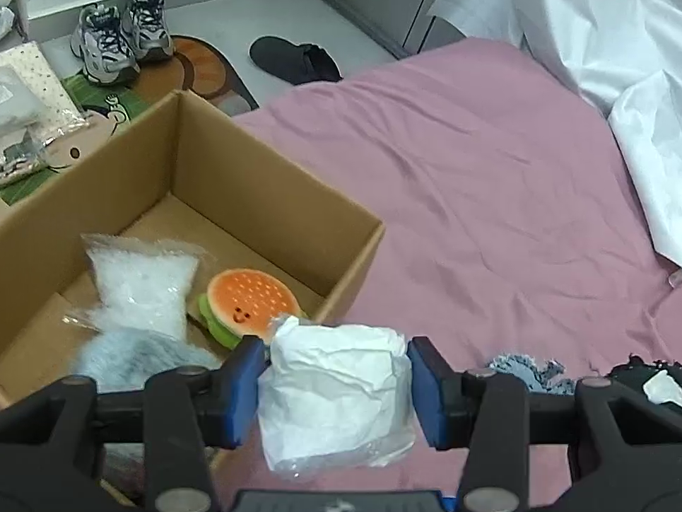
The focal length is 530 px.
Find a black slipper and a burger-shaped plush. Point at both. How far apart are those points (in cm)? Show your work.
Black slipper: pixel (295, 60), depth ~ 120.5 cm
Burger-shaped plush: pixel (247, 307), depth ~ 29.2 cm
Difference in the image plane ~ 43.5 cm
Depth difference = 120.5 - 29.2 = 91.3 cm
Straight-line distance = sqrt(difference in the image plane**2 + depth difference**2) = sqrt(43.5**2 + 91.3**2) = 101.1 cm
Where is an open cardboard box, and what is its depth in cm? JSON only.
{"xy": [274, 175], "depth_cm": 30.7}
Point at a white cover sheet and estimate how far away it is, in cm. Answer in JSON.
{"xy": [663, 48], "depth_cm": 66.3}
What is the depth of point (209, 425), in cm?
9.5
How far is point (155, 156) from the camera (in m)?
0.322
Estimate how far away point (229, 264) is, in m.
0.347
